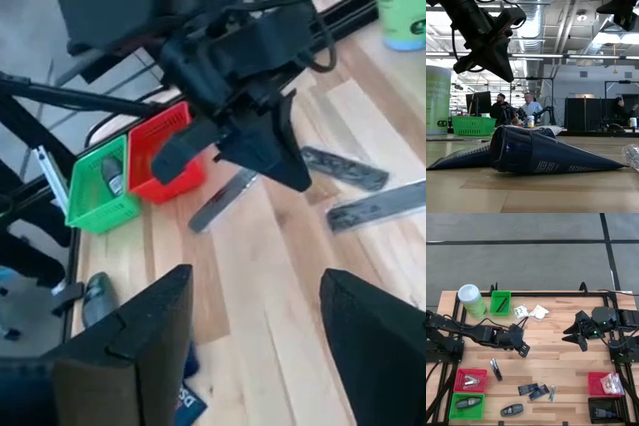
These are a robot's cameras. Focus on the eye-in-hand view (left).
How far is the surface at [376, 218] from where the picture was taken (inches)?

Roughly 16.1 in

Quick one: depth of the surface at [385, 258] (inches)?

Roughly 15.0 in

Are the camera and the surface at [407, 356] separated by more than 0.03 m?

Yes

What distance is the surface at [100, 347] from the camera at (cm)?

Roughly 6.1 cm

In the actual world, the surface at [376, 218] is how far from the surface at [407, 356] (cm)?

Roughly 37.4 cm

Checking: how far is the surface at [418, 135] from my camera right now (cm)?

Roughly 44.3 cm

